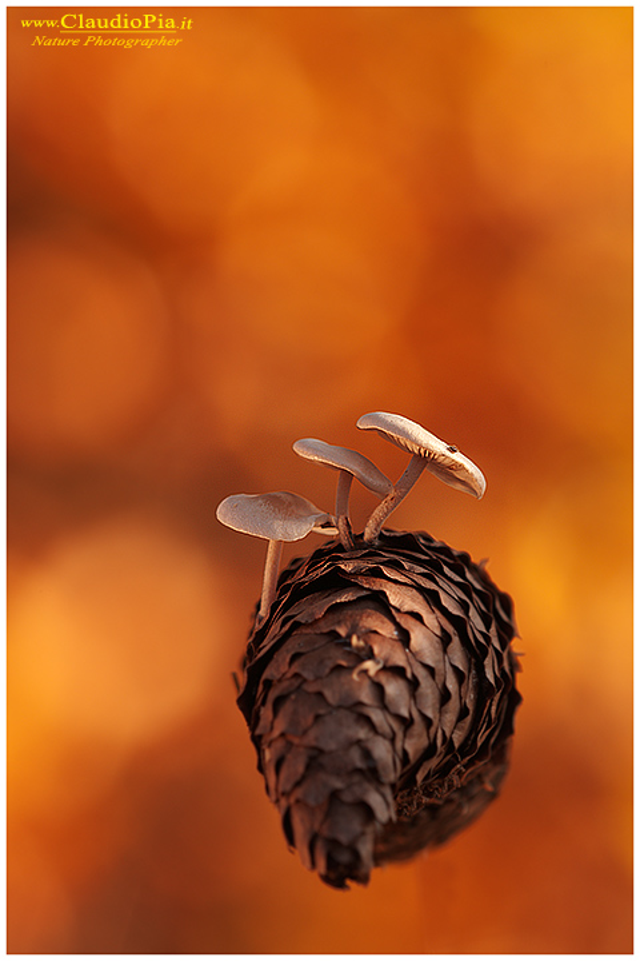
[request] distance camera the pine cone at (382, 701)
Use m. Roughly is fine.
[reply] It's roughly 0.09 m from the lens.
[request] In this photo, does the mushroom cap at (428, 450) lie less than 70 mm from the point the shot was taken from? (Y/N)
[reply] N
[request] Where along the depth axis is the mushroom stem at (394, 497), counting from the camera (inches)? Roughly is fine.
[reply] Somewhere near 4 in.
